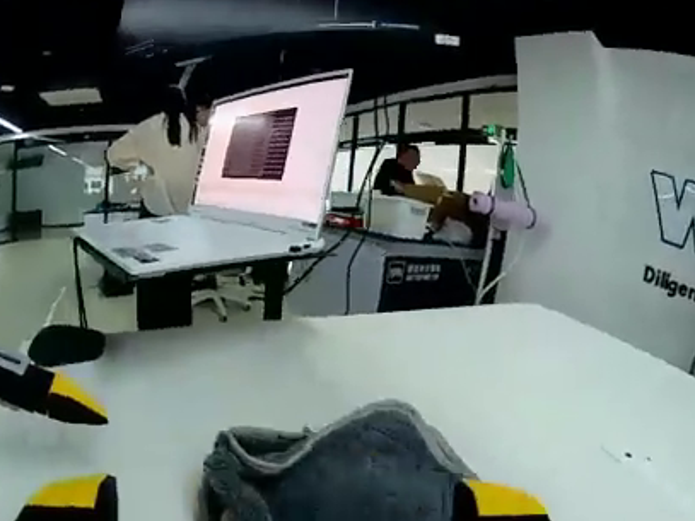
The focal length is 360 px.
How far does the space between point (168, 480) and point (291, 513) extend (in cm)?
10.4

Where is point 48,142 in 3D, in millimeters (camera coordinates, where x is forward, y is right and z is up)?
(4293, -4828, 2257)

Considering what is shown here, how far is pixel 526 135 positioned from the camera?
93.42 inches

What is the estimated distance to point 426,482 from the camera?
0.636 ft

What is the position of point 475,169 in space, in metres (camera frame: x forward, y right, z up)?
(3.520, 1.347, 0.960)

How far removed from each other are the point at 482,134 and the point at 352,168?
2.26 metres

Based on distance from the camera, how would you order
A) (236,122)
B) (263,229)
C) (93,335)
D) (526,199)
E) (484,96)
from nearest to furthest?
(93,335) < (263,229) < (236,122) < (526,199) < (484,96)

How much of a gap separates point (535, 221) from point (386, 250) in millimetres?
1039

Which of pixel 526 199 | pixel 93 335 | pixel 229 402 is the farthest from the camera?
pixel 526 199

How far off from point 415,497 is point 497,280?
2.61 m

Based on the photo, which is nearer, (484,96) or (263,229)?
(263,229)

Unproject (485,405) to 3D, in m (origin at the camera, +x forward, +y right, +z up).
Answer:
(0.366, 0.163, -0.157)

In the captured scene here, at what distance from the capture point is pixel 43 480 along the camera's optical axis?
0.14 metres

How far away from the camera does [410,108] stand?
4.24m

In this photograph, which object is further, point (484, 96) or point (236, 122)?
point (484, 96)

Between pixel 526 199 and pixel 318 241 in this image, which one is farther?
pixel 526 199

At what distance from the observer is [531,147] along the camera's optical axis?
92.65 inches

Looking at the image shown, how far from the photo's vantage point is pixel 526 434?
31.2 cm

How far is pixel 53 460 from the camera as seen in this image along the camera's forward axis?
0.17 metres

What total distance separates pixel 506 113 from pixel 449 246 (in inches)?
74.07

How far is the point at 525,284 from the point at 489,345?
2.17 metres

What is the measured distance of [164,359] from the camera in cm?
36.2

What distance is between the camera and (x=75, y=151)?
4.62m
